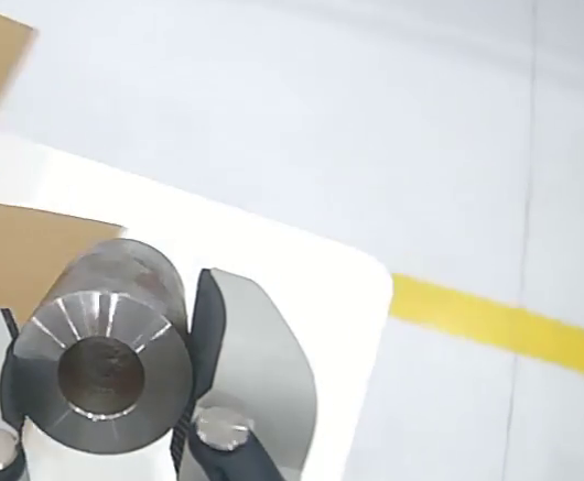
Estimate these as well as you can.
<question>Checking: how far is the surface at (251, 22) from my camera right now? [m] Return JSON.</question>
<answer>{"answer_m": 1.46}</answer>
<question>How long would a straight line from the surface at (555, 78) to the surface at (296, 89) be? [m] Return JSON.</question>
<answer>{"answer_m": 0.69}</answer>
<question>The surface at (443, 189) from the surface at (280, 117), distance? [m] Return JSON.</question>
<answer>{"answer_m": 0.41}</answer>
<question>camera to the surface at (296, 89) distance pls
[m] Return JSON.</question>
<answer>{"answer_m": 1.41}</answer>
<question>How far is the surface at (280, 117) from me, looking through this camera? [m] Return JSON.</question>
<answer>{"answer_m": 1.36}</answer>
<question>Depth estimate for the surface at (9, 225), please. [m] Return JSON.</question>
<answer>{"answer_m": 0.28}</answer>
<question>The surface at (294, 251) is how far from the camera? [m] Return JSON.</question>
<answer>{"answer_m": 0.50}</answer>
<question>Tell me how far into the scene the surface at (443, 189) sits, measured from the camera. [m] Return JSON.</question>
<answer>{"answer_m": 1.39}</answer>
